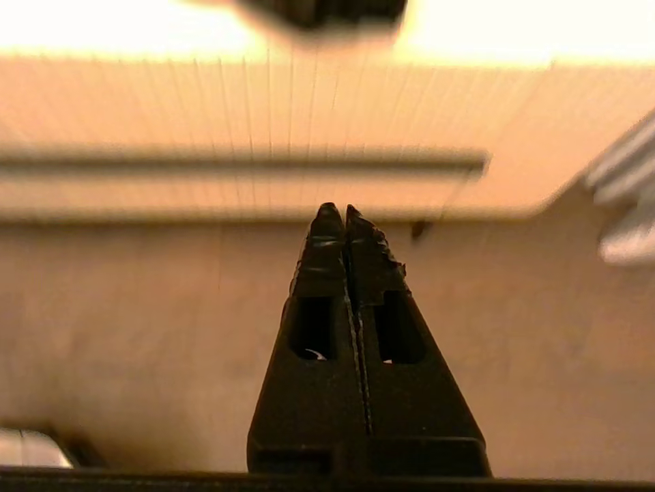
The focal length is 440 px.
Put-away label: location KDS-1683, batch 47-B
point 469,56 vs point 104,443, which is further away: Point 104,443.
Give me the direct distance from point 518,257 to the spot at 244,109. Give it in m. About 0.560 metres.
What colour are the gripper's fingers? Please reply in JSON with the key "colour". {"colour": "black"}
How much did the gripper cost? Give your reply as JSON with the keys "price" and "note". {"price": null, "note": "can't tell the price from a photo"}
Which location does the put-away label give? KDS-1683
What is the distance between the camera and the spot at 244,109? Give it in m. About 0.427 metres.
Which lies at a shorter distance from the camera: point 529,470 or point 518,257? Point 529,470.
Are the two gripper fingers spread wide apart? No, they're closed together.
